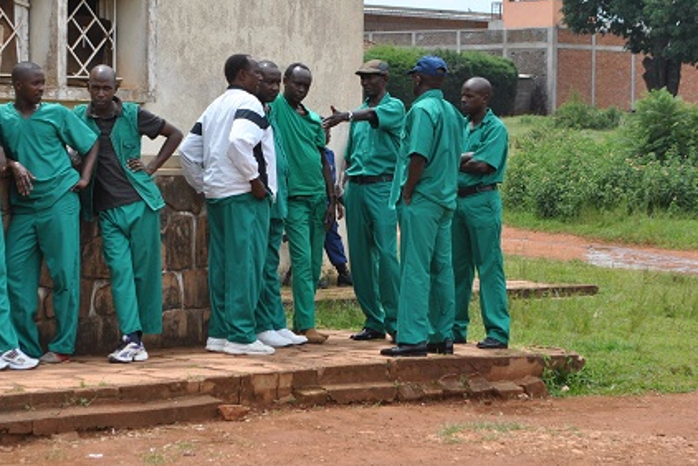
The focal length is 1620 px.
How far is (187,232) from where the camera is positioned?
32.6ft

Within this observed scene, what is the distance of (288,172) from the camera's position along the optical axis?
10151 mm

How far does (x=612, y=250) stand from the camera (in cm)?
2031

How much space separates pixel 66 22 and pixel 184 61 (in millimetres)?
1056

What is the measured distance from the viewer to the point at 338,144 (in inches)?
543

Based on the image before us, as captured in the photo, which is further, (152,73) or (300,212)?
(152,73)

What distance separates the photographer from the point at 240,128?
30.6 feet

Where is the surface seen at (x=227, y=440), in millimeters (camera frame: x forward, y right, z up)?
(7886, -591, -1009)

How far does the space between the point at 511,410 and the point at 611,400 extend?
2.39 ft

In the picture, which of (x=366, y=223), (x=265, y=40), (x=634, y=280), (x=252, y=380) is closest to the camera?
(x=252, y=380)

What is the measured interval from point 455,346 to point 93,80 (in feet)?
9.37

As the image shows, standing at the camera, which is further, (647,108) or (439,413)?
(647,108)

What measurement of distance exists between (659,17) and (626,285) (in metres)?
25.8

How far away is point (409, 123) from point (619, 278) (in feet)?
22.4

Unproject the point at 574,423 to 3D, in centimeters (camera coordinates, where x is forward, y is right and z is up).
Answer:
(875, 121, -102)

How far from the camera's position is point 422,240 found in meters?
9.57

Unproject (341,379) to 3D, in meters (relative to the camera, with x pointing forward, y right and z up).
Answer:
(9.19, -0.04, -0.83)

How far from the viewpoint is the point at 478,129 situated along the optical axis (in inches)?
402

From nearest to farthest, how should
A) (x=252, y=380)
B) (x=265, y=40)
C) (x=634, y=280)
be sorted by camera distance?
(x=252, y=380), (x=265, y=40), (x=634, y=280)

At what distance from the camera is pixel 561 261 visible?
17840 millimetres

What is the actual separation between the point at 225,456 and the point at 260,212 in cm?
238

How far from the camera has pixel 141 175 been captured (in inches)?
369

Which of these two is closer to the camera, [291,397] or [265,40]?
[291,397]
